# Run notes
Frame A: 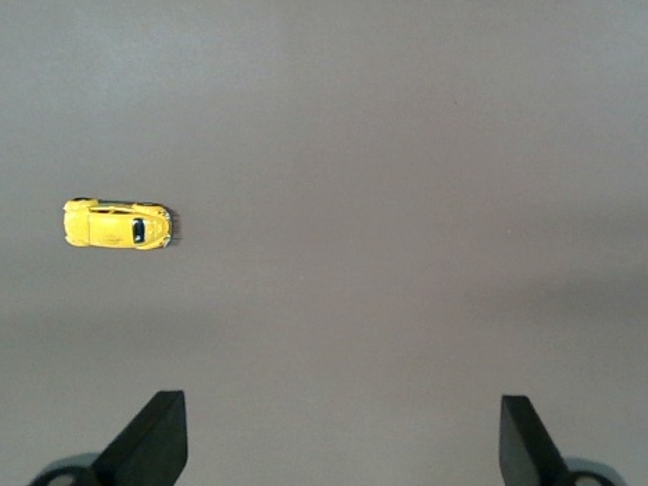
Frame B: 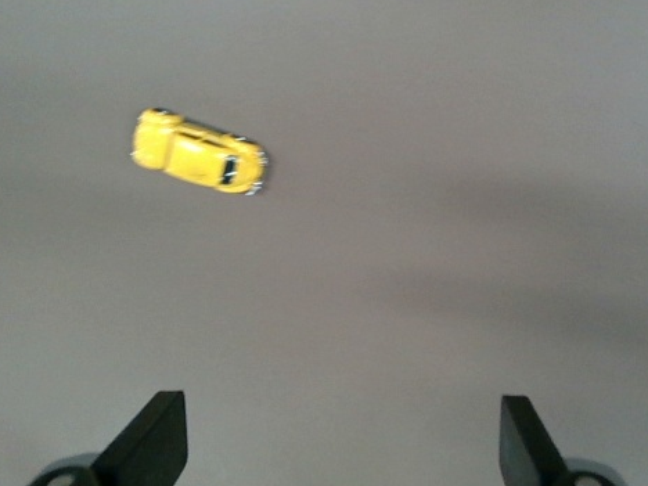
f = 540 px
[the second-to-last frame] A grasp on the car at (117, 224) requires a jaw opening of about 46 mm.
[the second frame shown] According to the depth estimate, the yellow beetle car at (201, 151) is 425 mm from the camera.
